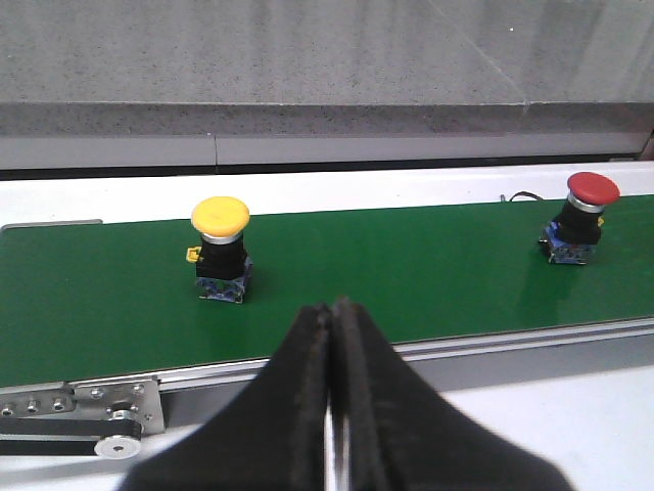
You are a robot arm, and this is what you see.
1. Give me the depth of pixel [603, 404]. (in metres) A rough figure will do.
0.41 metres
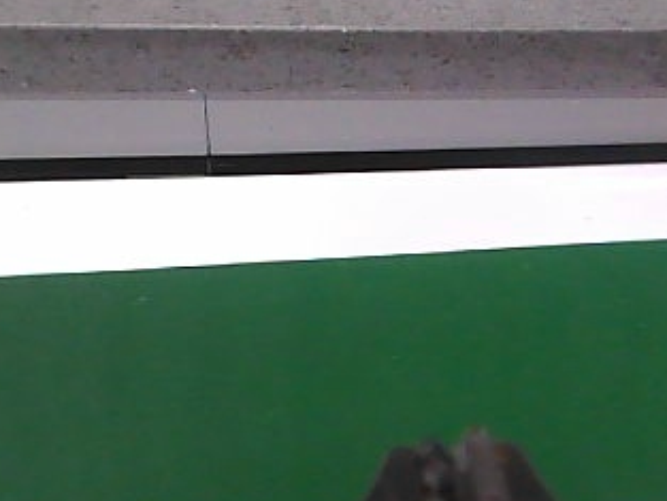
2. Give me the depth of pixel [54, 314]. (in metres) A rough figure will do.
0.42 metres
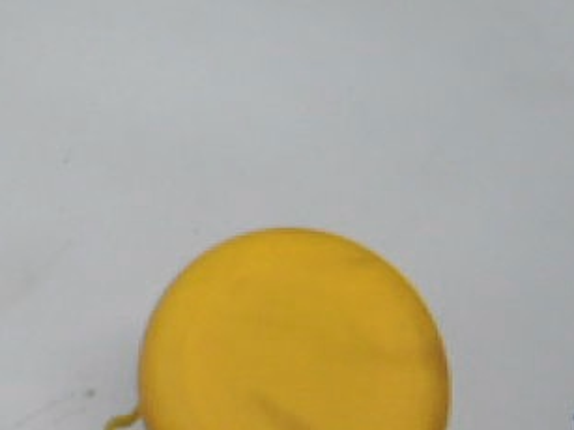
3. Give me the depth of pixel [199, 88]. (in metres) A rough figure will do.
0.21 metres
